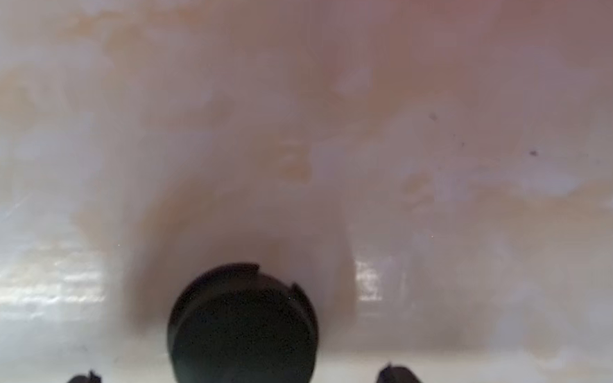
[request] Estimate depth: the point at x=396, y=153.
[reply] Roughly 109 millimetres.
[request] How far off is the point at x=423, y=322 from whoever took this picture?
[reply] Approximately 123 millimetres.
[request] distance from camera to the point at x=377, y=120?
[reply] Around 106 millimetres.
[request] What distance separates the point at x=377, y=120 from the point at x=452, y=41?
[reply] About 22 millimetres, straight-line.
[request] Along the viewing direction, how far away is the point at x=33, y=106?
[reply] 92 millimetres from the camera.
[request] Work out how far the point at x=71, y=253 is from the camera's viewpoint.
[reply] Estimated at 102 millimetres.
[request] Please determine how far apart the point at x=33, y=106 and the point at x=396, y=153 are.
[reply] It's about 80 millimetres.
[request] What's the z-distance of the point at x=452, y=41 from the camera?
[reply] Depth: 104 millimetres.
